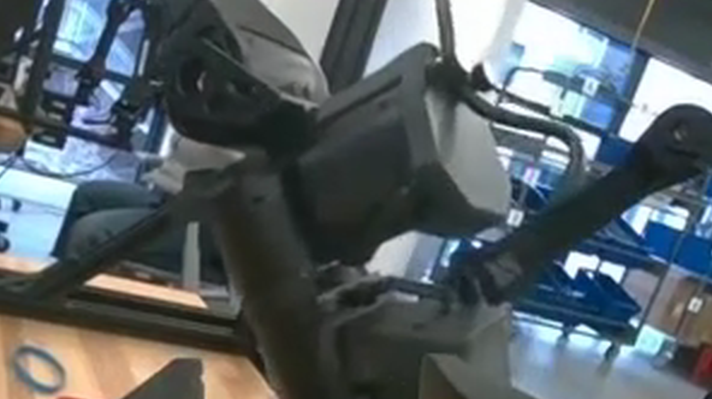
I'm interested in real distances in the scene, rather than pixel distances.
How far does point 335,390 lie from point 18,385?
32.7 centimetres

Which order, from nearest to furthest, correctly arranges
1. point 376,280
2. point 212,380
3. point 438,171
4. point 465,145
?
point 438,171 < point 465,145 < point 376,280 < point 212,380

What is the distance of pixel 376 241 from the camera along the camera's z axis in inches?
12.76

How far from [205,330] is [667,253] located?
4.553m

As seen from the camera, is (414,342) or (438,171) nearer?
(438,171)

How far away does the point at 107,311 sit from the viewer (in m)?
0.715

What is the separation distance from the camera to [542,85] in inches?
177.91

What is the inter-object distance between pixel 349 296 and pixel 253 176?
67 mm

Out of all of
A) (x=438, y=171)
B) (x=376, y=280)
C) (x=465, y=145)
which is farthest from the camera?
(x=376, y=280)

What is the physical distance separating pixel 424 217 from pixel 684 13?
4785mm

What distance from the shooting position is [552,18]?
14.674ft

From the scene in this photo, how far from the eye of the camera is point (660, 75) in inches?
183.46

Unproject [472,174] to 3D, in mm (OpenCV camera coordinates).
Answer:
(44, -9, 314)

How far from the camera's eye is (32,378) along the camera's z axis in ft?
1.841

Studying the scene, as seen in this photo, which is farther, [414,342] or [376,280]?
[376,280]

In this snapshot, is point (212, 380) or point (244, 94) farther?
point (212, 380)

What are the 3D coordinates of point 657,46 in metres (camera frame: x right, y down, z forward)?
(1.645, -0.834, 4.631)

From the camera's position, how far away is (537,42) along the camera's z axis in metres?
4.476

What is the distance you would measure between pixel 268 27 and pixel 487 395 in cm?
32.0

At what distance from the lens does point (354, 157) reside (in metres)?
0.314

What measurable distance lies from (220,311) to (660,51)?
4329 mm

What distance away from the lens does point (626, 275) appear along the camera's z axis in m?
4.933

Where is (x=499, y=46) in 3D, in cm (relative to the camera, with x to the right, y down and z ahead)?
(70.1, -76.0, 411.7)
